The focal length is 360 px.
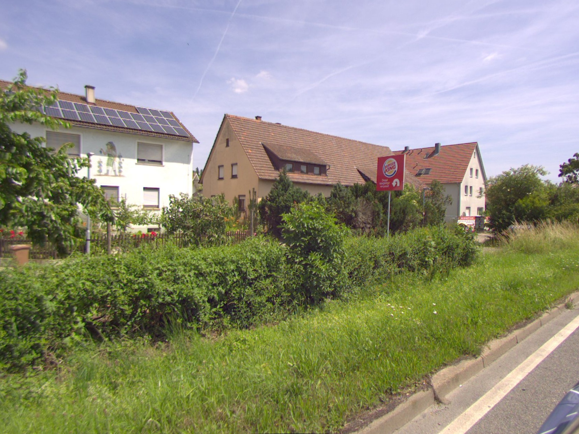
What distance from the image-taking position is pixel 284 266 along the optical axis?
659 cm

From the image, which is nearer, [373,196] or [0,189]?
[0,189]

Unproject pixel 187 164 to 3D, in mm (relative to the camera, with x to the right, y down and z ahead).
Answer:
(-7149, -3505, 25120)

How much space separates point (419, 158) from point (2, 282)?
59.0 meters

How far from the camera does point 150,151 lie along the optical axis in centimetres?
2370

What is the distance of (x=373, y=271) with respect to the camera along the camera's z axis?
844 centimetres

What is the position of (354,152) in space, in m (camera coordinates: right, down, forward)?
(7.40, -7.19, 41.09)

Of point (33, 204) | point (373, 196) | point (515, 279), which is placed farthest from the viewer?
point (373, 196)

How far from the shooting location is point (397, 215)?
26.1 metres

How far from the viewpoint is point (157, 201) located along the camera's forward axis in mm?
24032

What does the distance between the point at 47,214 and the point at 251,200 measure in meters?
24.8

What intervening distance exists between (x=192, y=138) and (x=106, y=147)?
18.1 ft

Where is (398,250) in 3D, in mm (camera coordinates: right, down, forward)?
(2800, 830, 9168)

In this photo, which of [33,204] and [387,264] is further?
[387,264]

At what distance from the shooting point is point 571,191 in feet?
74.9

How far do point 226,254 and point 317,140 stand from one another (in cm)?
3395

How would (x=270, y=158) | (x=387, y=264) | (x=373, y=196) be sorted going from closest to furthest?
(x=387, y=264) < (x=373, y=196) < (x=270, y=158)

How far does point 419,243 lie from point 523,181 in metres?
20.1

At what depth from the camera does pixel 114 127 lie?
72.1ft

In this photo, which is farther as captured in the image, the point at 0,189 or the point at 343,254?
the point at 343,254

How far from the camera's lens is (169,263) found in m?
5.20

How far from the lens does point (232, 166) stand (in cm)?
3218

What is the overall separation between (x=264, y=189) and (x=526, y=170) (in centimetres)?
1897
